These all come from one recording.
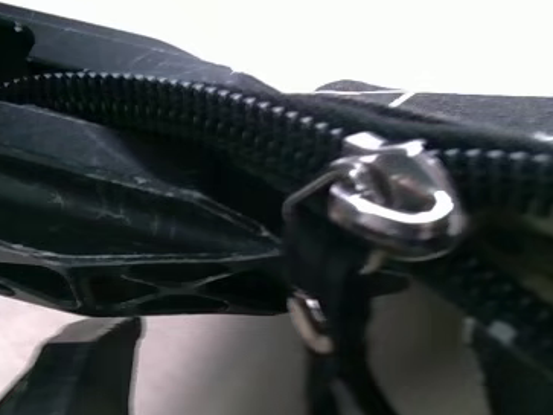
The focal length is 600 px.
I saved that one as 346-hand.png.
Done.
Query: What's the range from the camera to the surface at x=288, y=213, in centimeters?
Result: 6.6
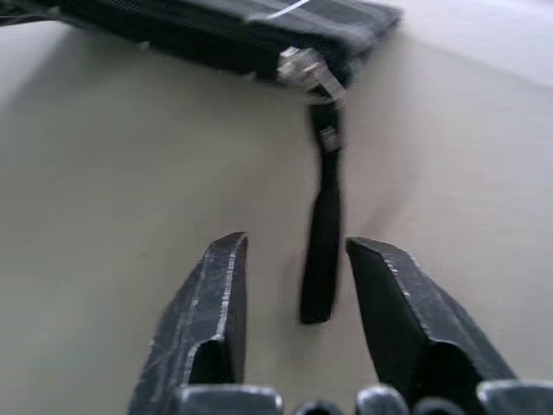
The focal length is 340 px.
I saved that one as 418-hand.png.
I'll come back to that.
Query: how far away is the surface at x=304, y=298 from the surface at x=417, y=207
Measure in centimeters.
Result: 5.4
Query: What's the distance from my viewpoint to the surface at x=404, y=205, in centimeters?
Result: 12.2
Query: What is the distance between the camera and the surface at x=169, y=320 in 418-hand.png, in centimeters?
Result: 6.2
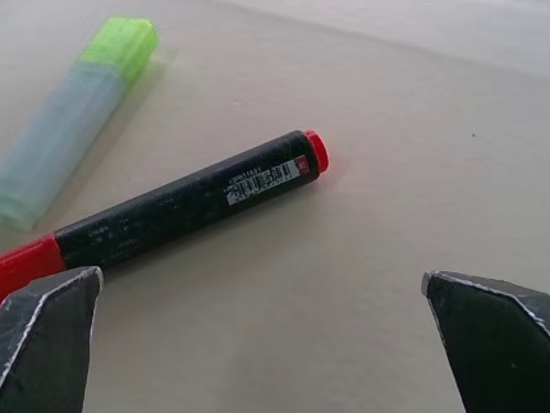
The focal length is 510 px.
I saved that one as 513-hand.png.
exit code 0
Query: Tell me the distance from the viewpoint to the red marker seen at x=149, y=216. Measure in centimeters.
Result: 15.4
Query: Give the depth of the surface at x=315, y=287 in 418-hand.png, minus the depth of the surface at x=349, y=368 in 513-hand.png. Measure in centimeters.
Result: -2.6
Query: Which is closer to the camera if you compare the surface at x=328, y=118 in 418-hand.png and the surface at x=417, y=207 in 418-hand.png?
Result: surface at x=328, y=118 in 418-hand.png
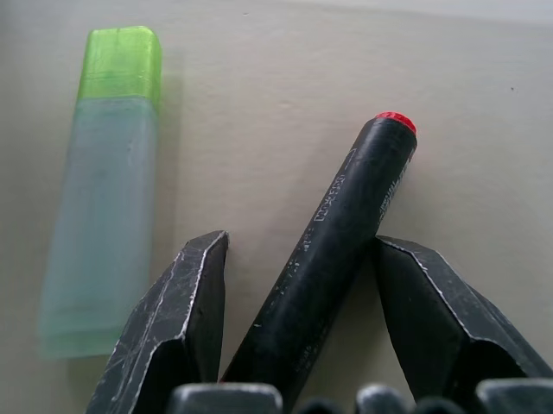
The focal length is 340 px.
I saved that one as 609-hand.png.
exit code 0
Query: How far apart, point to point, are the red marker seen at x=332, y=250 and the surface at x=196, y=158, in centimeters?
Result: 5.8
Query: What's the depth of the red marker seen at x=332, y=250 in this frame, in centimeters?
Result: 8.6
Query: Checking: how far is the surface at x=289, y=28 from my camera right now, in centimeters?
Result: 14.0
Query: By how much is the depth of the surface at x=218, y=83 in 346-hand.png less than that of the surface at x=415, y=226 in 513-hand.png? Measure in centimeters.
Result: 8.6
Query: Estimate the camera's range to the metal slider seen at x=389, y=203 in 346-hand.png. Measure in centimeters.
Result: 6.0
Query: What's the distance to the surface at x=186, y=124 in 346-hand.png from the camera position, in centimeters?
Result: 6.8
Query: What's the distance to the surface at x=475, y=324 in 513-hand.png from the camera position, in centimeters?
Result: 8.6
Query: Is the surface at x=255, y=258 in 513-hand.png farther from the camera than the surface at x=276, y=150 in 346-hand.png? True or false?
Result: true
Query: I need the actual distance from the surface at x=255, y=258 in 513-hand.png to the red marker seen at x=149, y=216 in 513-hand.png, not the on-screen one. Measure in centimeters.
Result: 3.6
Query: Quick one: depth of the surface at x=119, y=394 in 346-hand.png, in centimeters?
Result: 7.8
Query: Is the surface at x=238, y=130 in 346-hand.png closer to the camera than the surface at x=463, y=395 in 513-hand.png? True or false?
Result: true
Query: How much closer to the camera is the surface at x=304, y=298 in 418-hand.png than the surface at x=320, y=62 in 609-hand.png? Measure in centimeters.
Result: 3.0
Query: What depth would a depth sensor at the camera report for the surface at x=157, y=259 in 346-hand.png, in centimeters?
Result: 7.0
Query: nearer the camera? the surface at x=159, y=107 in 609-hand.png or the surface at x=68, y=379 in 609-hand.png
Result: surface at x=68, y=379 in 609-hand.png
